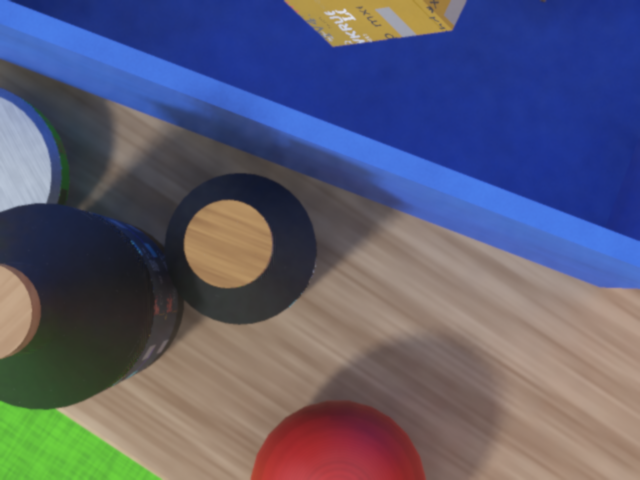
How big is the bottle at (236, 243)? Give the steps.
Physical size ≈ 5.9 cm
Edge pixels: (198, 186), (282, 311)
Apparent size = √((282 - 198)² + (311 - 186)²) = 151 px
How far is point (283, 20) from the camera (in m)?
0.834
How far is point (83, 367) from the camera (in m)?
0.625
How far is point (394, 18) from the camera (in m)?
0.599
